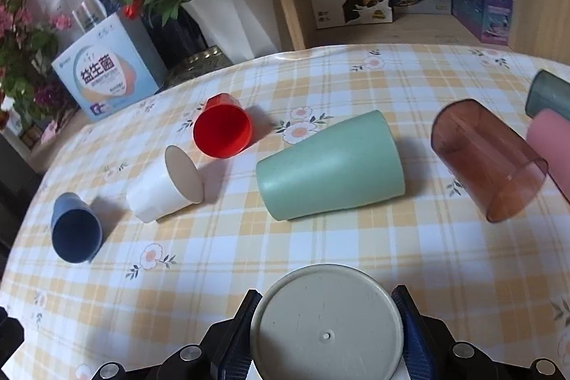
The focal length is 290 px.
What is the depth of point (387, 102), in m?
0.318
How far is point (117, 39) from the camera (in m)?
0.401
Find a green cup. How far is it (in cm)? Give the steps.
Location: (349, 165)
Endpoints: (261, 195), (397, 149)
Size in the image = √((397 - 261)² + (195 - 149)²) = 144 px
Physical size ≈ 10.3 cm
Depth = focal length · physical size / size in the image = 290 · 10.3 / 144 = 20.7 cm
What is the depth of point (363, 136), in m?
0.195
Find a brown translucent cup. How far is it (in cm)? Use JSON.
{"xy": [488, 156], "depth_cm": 18.5}
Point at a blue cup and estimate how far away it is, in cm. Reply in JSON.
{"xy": [75, 226], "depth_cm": 27.5}
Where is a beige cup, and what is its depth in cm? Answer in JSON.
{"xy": [169, 184], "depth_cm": 23.5}
